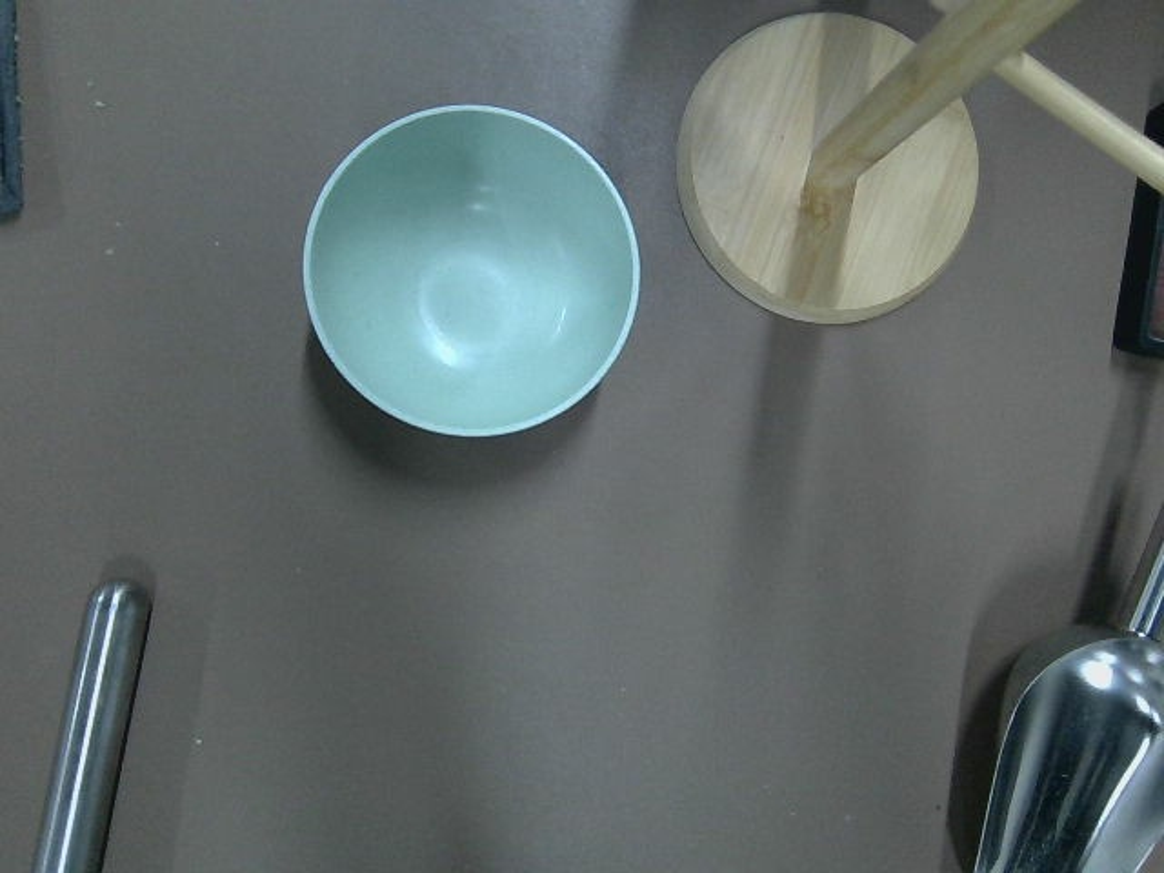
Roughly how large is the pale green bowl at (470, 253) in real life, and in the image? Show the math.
Real span: about 13.3 cm
Edges: (304, 270), (639, 270)
Span in the image = 639 - 304 = 335 px
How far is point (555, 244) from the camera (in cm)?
37.5
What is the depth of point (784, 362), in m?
0.41
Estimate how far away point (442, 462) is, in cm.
38.7
